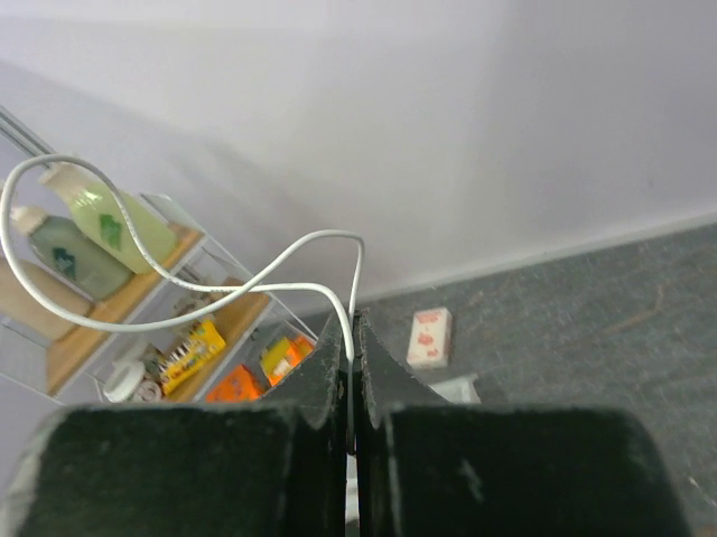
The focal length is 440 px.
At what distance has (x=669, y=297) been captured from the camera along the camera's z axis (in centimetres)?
62.3

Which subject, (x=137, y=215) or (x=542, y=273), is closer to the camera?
(x=137, y=215)

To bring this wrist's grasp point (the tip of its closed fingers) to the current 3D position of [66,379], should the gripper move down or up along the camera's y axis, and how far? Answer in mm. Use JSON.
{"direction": "down", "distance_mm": 128}

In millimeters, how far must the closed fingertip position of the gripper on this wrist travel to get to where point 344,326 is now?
21

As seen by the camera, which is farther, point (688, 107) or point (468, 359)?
point (468, 359)

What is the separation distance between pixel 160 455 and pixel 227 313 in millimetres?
773

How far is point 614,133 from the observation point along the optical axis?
0.625m

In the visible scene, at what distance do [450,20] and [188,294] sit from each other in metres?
0.625

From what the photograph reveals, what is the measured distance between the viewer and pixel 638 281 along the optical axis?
66.4cm

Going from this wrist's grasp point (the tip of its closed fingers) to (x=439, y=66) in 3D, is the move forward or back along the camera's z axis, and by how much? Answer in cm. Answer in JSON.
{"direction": "forward", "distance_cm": 46.0}

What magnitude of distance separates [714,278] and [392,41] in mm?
556

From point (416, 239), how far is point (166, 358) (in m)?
0.496

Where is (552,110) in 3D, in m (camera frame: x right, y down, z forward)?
(0.280, -0.227, 0.620)

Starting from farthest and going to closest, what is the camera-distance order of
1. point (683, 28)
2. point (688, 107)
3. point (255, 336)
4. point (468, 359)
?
point (255, 336) → point (468, 359) → point (688, 107) → point (683, 28)

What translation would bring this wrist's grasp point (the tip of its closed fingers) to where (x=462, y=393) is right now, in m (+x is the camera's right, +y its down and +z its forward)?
(0.153, 0.159, 0.474)

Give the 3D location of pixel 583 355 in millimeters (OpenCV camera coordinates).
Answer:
(332, 126, 638)

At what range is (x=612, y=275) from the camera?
2.277 feet

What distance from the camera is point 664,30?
52.3 cm

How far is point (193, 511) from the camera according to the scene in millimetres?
29

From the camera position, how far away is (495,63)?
59.1cm

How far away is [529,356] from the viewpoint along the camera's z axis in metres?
0.684

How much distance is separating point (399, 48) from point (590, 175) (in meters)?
0.354

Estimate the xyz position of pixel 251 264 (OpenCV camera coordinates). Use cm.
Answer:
(-24.6, -1.1, 102.8)

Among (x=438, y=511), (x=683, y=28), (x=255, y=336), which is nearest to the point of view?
(x=438, y=511)

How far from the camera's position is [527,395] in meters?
0.646

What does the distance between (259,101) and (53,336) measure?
19.25 inches

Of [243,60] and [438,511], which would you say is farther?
[243,60]
